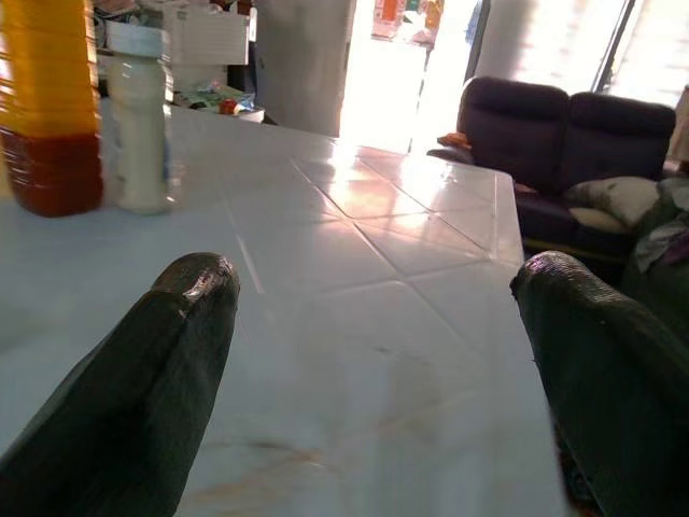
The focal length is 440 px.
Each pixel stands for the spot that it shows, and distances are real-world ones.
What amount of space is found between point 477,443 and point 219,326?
0.479 ft

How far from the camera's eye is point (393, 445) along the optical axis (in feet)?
0.589

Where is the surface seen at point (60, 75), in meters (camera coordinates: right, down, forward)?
(-0.204, -0.127, 0.312)

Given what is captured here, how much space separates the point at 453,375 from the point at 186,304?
0.598 ft

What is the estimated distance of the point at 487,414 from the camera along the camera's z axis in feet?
0.670

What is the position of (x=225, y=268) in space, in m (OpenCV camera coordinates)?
(-0.025, 0.003, 0.093)

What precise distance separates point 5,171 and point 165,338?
355 mm

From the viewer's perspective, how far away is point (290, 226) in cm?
38.0

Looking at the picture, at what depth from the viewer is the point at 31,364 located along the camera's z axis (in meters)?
0.191

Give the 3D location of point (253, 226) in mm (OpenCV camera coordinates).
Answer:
(-77, -22, 364)

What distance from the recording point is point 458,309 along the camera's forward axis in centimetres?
29.1

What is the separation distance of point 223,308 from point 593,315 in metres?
0.069

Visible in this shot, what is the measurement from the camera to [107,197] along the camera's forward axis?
0.376m

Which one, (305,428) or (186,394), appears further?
(305,428)

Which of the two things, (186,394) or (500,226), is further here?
(500,226)

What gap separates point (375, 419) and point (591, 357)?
13.2cm

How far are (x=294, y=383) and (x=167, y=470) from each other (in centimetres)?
13.9

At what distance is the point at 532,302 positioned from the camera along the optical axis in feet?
0.310

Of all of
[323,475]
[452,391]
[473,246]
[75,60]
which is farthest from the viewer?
[473,246]

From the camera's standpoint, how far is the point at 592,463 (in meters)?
0.074

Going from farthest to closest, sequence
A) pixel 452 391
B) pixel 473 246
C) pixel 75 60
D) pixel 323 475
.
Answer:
pixel 473 246 > pixel 75 60 > pixel 452 391 > pixel 323 475

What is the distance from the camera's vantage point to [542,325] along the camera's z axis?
9.0 centimetres

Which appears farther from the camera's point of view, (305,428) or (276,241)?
(276,241)
